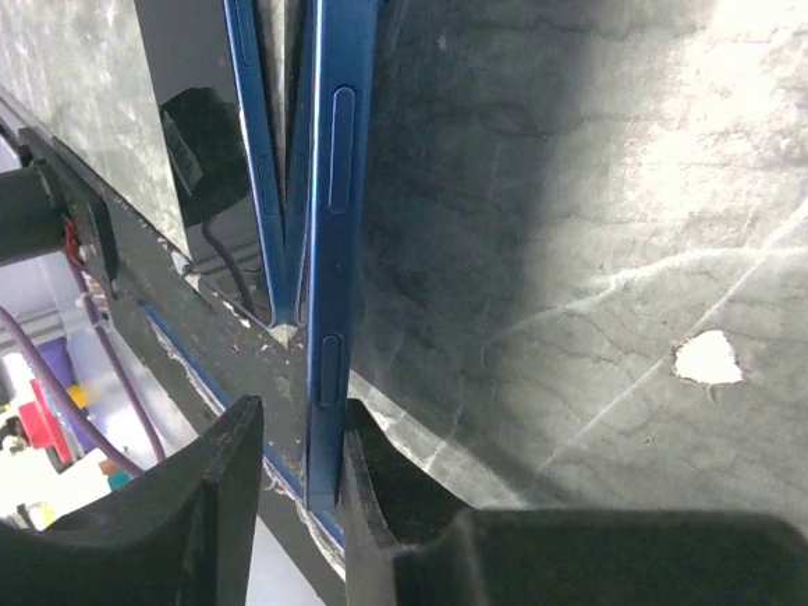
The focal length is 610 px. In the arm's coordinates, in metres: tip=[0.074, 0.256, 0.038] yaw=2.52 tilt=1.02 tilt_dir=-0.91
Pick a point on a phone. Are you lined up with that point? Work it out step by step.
Phone: pixel (199, 35)
Going straight down, the gripper lands at: (389, 368)
Error right in the image ~ -0.080 m
Error up in the image ~ 0.071 m
Image right, in the arm's axes = (cos(yaw), sin(yaw)) = (cos(2.52), sin(2.52)) = (-0.813, 0.582)
Image up, in the arm's axes = (-sin(yaw), cos(yaw)) = (-0.582, -0.813)
Move = error right * image right + error up * image up = -0.080 * (-0.813, 0.582) + 0.071 * (-0.582, -0.813) = (0.024, -0.104) m
Target = tip + move = (0.074, 0.256) + (0.024, -0.104) = (0.098, 0.152) m
Length of the move = sqrt(0.024**2 + (-0.104)**2) = 0.107 m
Lined up (within 0.02 m)? 0.107 >= 0.02, so no
